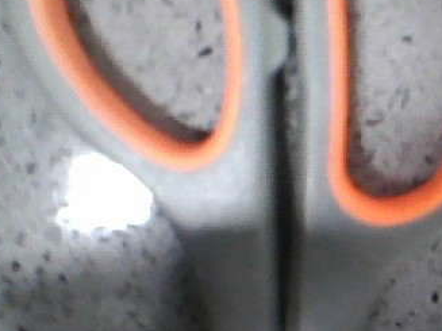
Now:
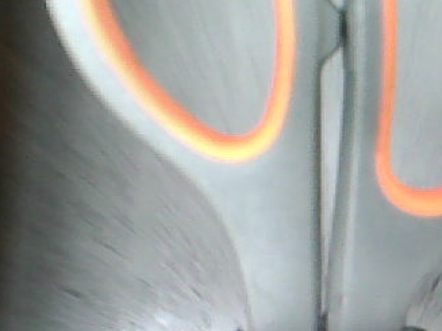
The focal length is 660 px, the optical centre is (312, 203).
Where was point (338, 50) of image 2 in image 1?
moved
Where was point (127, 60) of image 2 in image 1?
moved
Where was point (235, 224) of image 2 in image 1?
moved
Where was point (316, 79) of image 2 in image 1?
moved
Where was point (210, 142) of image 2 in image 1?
moved
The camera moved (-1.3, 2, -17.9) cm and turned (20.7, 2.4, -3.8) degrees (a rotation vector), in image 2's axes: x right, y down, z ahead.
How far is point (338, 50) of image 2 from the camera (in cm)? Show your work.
Same point in image 1: it moved, so can't triangulate
Estimated depth: about 9.9 cm
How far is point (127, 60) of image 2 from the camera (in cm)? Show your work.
Same point in image 1: it moved, so can't triangulate
Estimated depth: about 9.7 cm
